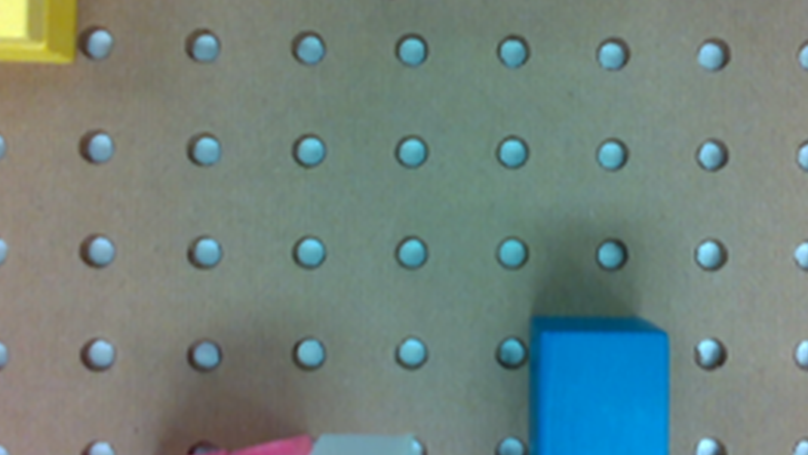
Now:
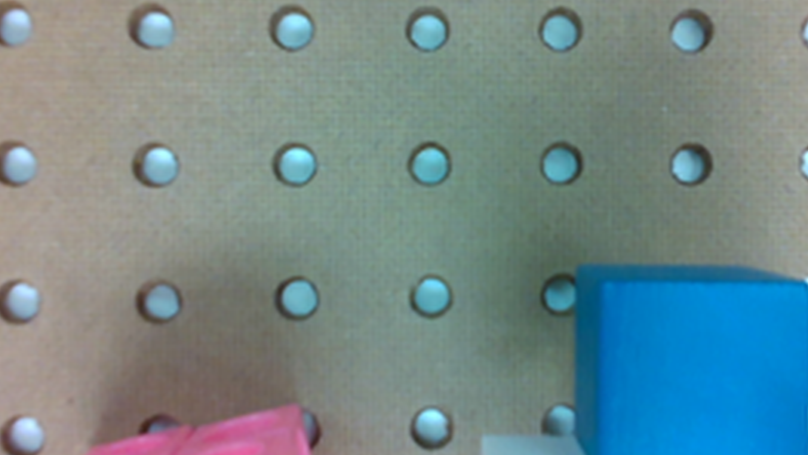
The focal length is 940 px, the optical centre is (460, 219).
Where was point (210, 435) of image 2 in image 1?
out of view
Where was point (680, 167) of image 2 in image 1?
[604, 256]
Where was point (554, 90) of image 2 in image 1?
[507, 198]
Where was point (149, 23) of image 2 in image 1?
[201, 145]
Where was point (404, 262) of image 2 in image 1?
[390, 328]
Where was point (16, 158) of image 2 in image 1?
[99, 246]
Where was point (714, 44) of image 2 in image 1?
[629, 164]
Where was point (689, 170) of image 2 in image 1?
[611, 259]
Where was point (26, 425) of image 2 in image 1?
[101, 448]
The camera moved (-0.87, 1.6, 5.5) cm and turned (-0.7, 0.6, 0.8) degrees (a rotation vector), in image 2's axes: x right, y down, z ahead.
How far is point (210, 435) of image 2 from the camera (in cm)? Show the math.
In image 1: out of view, so can't triangulate
Depth by eye ≈ 16.4 cm
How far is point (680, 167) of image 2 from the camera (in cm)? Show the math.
In image 1: (604, 256)
Lens distortion: small
Without the rotation = (604, 256) rotated by (0.7, -0.6, -0.8) degrees = (594, 243)
Disparity in x = 594 - 680 = -86 px
Pixels from centre = 594 - 460 = 134 px
Depth = (focal length × move right - pixels from centre × move ahead) / disparity = (940 × (-0.87) - 134 × 5.5) / (-86) = (-817.8 - 737) / (-86) = -1554.8 / (-86) = 18.1 cm
